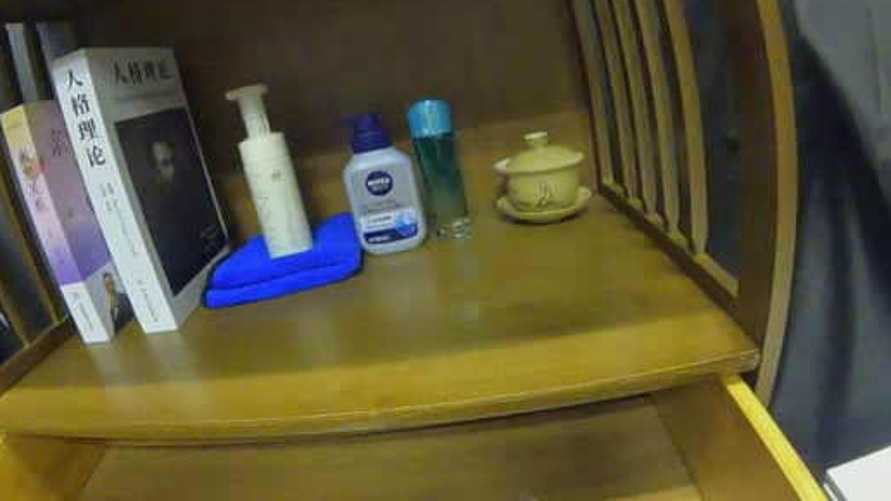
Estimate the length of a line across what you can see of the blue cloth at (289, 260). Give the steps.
Physical span ≈ 13.1 cm
Edge pixels: (209, 282), (358, 243)
Span in the image = √((358 − 209)² + (282 − 243)²) = 154 px
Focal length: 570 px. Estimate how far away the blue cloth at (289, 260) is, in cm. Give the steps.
Depth = focal length × physical span ÷ span in the image = 570 × 13.1 ÷ 154 = 48.5 cm
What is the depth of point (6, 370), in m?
0.39
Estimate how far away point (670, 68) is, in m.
0.29
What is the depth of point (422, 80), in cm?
52.7
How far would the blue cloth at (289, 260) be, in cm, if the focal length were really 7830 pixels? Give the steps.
Depth = focal length × physical span ÷ span in the image = 7830 × 13.1 ÷ 154 = 666.1 cm
